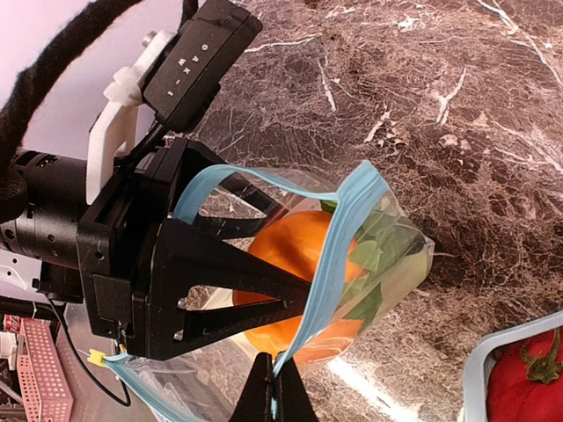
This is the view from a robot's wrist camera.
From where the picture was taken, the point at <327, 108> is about 30.5cm away.
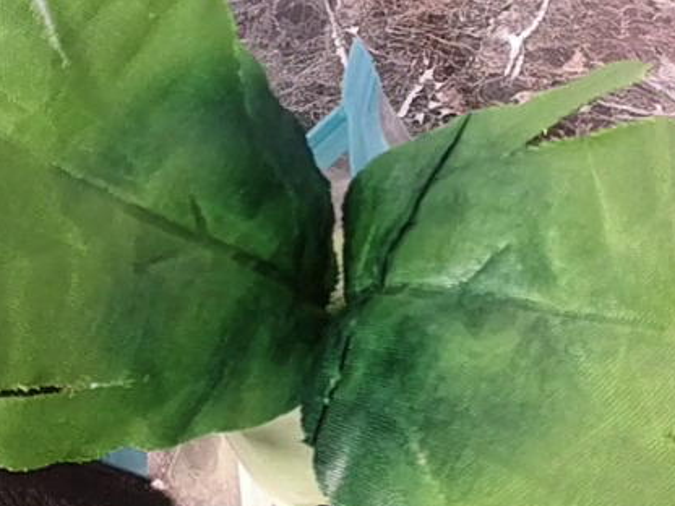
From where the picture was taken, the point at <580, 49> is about 27.4cm away.
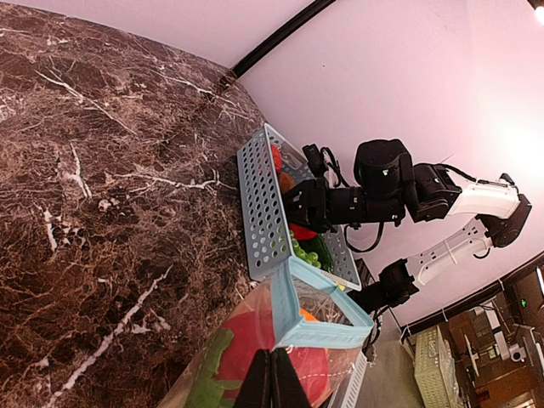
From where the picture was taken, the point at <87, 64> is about 34.3cm away.
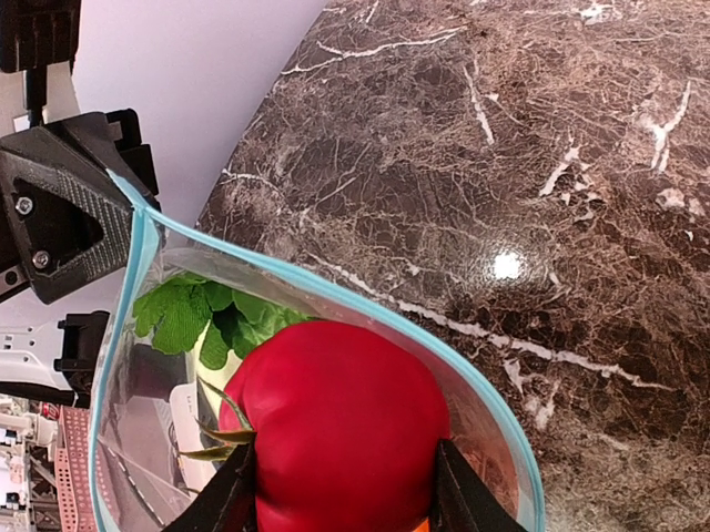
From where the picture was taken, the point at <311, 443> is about 7.5cm away.
